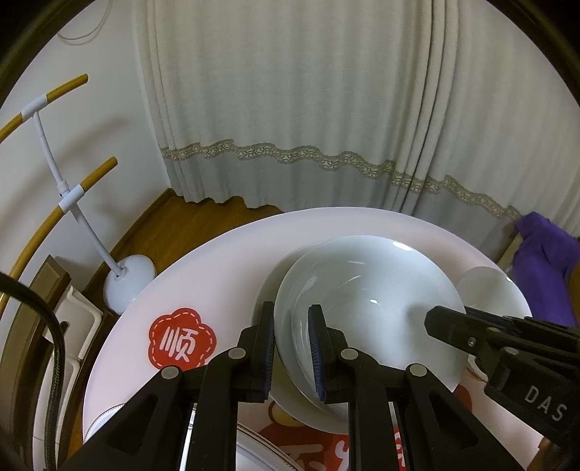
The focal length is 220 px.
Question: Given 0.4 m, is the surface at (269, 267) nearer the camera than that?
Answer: yes

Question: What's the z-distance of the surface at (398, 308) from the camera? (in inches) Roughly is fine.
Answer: approximately 6 in

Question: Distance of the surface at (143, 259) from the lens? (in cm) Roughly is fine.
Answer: approximately 106 cm

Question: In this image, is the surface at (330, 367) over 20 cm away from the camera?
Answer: no

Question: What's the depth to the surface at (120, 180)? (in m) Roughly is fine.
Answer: approximately 1.05 m

